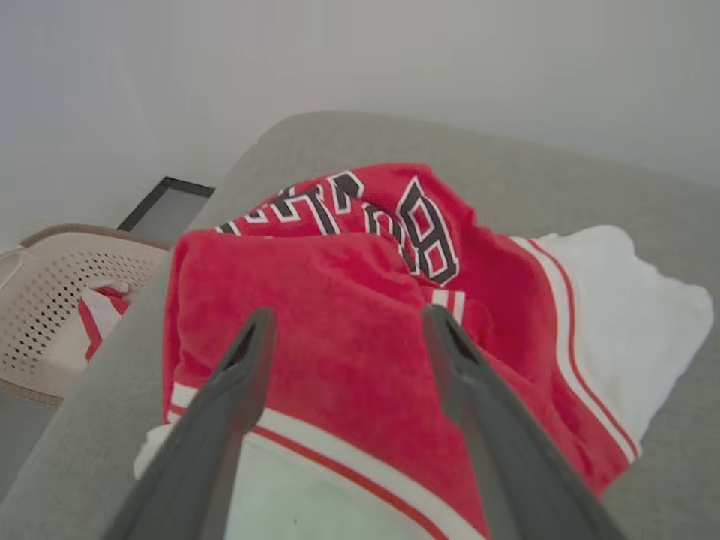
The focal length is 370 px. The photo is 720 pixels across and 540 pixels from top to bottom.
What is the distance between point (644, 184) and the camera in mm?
345

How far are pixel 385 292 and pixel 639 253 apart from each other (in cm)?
23.2

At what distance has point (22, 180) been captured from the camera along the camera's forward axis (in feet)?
1.592

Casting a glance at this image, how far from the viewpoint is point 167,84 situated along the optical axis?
1.913 ft

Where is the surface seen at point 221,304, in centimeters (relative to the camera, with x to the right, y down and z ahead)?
(-6.3, 1.6, 16.6)

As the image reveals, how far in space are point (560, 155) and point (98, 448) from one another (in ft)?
1.427

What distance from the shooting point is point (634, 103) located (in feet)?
1.373

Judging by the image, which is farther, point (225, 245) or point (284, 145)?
point (284, 145)

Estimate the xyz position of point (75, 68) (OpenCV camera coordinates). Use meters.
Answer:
(-0.414, -0.293, 0.498)

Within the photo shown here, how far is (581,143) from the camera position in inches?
18.62

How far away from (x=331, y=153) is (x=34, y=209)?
48.3 centimetres

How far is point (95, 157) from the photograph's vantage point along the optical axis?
0.585 metres

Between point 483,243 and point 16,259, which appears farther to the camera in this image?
point 16,259

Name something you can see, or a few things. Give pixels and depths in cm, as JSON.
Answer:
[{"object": "red-and-white cloth", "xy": [98, 316], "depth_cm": 51.7}]

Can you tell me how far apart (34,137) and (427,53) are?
545 mm

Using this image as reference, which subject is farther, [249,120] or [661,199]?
[249,120]

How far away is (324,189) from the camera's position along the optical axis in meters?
0.206

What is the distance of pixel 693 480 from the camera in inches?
7.23
